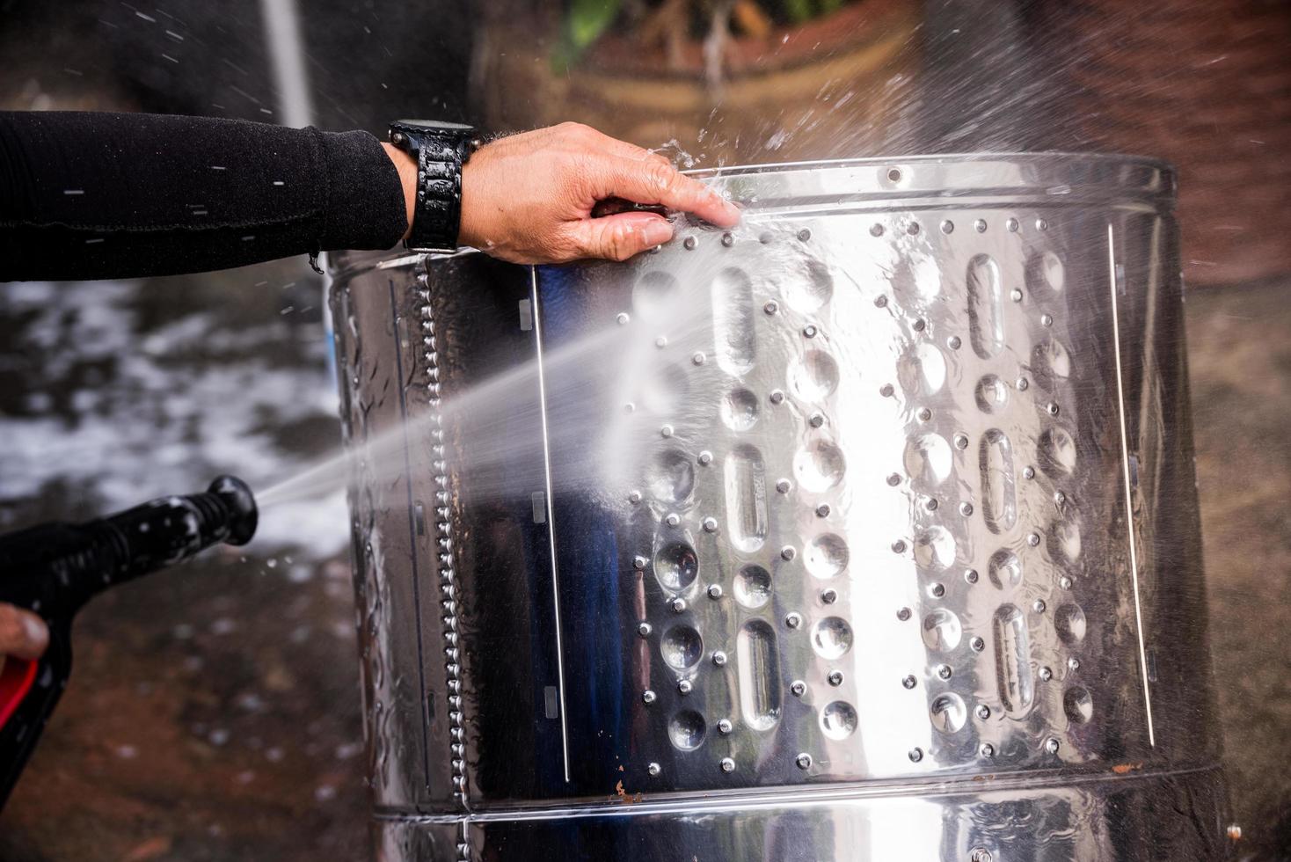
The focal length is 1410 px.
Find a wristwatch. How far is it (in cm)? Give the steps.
Pixel: (435, 179)
Edge pixels: (432, 120), (438, 251)
Size in pixels = √((438 − 432)² + (251 − 120)²) = 131 px
Real size ≈ 6.5 cm
Depth = focal length × real size ÷ size in pixels = 1410 × 6.5 ÷ 131 = 70.0 cm
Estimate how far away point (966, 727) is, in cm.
68.7
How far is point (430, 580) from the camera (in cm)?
75.9
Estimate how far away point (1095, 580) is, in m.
0.71
